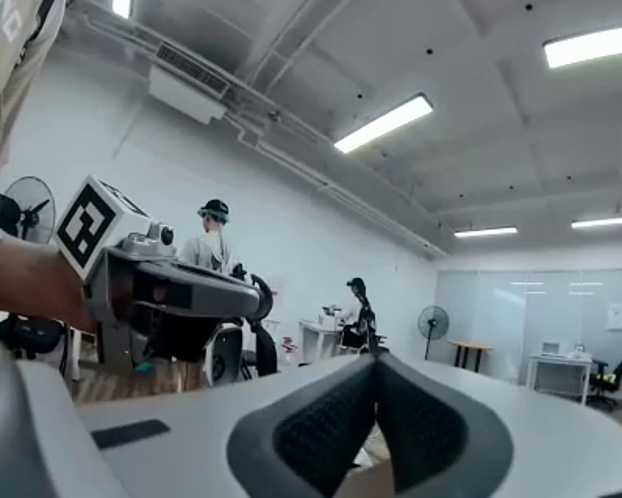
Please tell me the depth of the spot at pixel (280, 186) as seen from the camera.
3.62 metres or so.
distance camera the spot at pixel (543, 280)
It's roughly 3.06 metres from the lens.
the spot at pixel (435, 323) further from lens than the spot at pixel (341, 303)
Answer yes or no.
yes
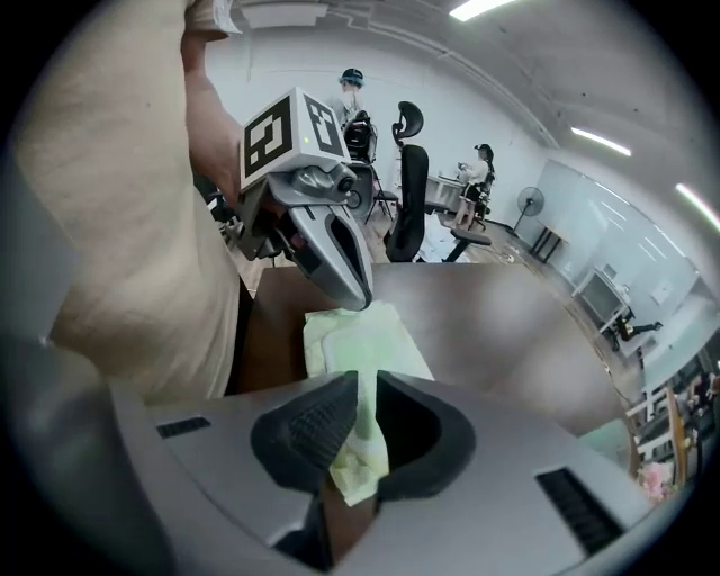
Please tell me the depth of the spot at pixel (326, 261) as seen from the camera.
0.13 metres or so.
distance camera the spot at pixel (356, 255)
It's roughly 0.17 metres from the lens.
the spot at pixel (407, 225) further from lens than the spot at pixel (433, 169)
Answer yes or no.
no
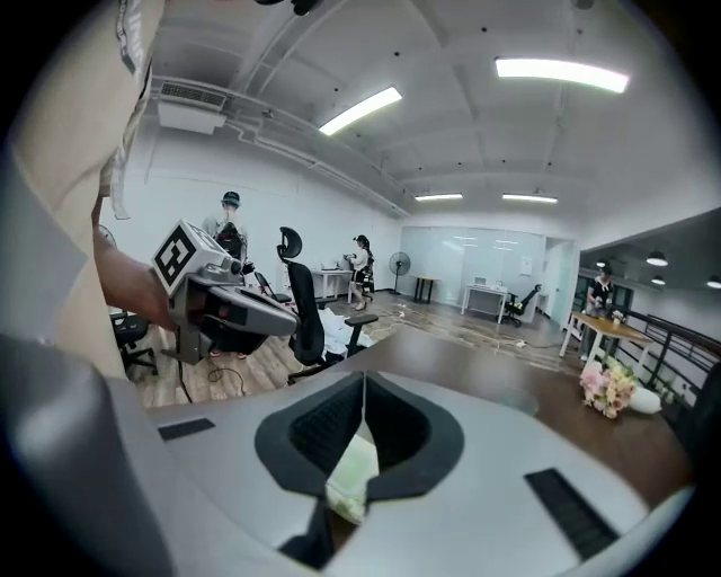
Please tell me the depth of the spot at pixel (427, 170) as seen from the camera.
3.92 metres or so.
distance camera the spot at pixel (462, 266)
It's roughly 4.46 metres from the lens.
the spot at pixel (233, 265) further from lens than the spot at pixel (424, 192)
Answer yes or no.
no
